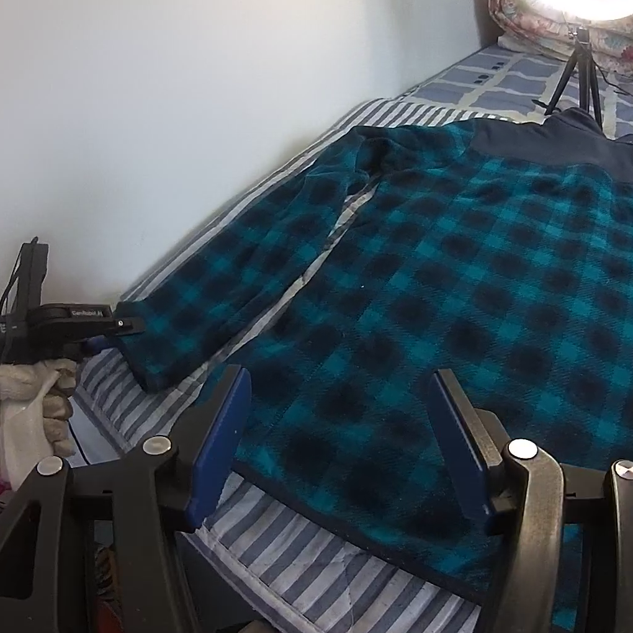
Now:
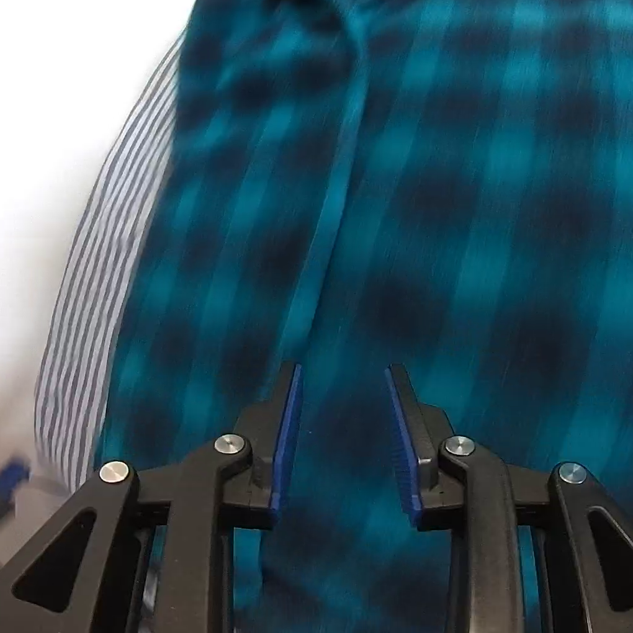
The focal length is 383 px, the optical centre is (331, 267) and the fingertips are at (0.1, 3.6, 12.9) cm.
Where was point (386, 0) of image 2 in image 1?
[483, 195]
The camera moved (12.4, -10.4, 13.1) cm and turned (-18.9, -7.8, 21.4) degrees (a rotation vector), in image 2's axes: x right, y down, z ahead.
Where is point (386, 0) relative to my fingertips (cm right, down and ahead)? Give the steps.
Same point in image 1: (483, 195)
Lens distortion: significant, but it mostly cancels in the depth
With the camera's turn undone = (483, 195) rotated by (18.9, 7.8, -21.4) degrees = (504, -36)
Shift in x = 504 - 386 = 118 px
Pixels from centre = 504 - 331 = 173 px
Depth = (focal length · move right - pixels from centre · move ahead) / shift = (383 · 12.4 - 173 · 13.1) / 118 = (4749.2 - 2266.3) / 118 = 2482.9 / 118 = 21.0 cm
Right of the camera ≈ 3.7 cm
Down from the camera ≈ -18.0 cm
Offset = (right, down, depth) - fingertips = (3.7, -18.0, 21.0) - (0.1, 3.6, 12.9) = (3.6, -21.6, 8.1) cm
If I closed now, would that point be between the fingertips? no
